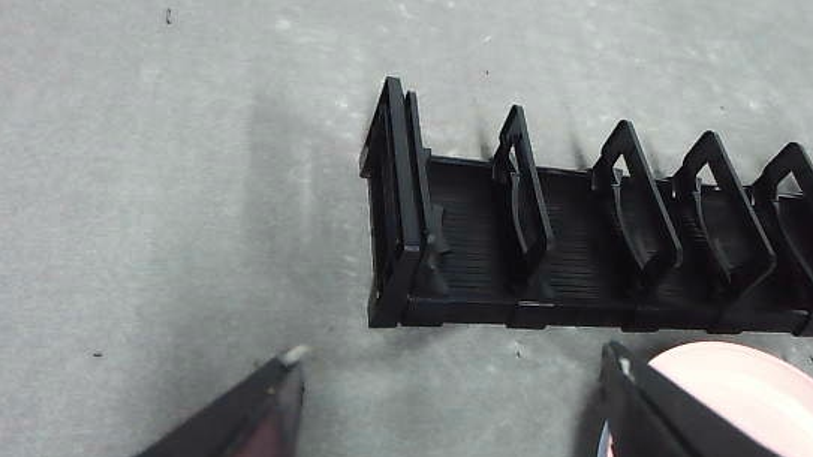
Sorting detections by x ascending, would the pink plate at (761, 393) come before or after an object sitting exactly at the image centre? After
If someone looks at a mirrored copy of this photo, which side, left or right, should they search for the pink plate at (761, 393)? Left
